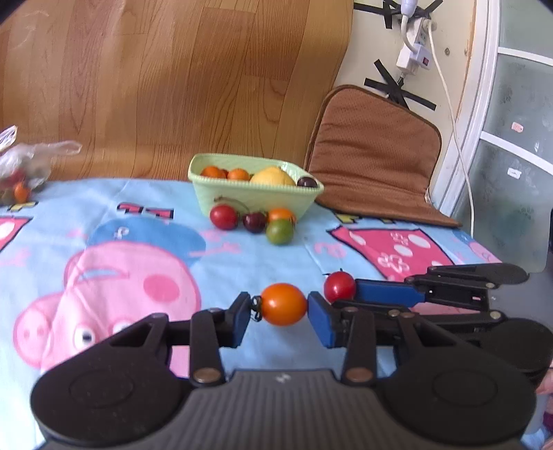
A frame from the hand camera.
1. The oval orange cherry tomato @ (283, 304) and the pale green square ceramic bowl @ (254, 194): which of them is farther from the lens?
the pale green square ceramic bowl
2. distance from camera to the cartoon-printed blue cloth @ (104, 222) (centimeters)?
24 centimeters
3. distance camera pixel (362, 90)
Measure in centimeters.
43 centimeters
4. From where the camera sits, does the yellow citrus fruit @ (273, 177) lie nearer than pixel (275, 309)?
no
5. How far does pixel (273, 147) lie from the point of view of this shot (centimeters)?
47 centimeters
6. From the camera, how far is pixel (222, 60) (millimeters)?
339 millimeters
